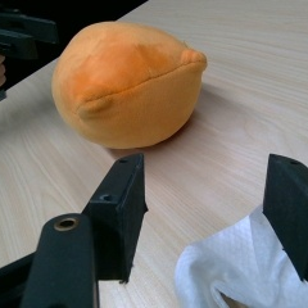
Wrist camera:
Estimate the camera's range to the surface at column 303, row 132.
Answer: 21.1 cm
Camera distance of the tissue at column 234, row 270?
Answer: 15.5 cm
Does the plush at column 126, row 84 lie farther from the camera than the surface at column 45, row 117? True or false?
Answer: false
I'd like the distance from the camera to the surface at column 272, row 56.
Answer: 30.0 cm
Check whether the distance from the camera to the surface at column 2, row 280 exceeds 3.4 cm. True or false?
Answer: true
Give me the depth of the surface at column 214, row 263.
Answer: 15.4 cm
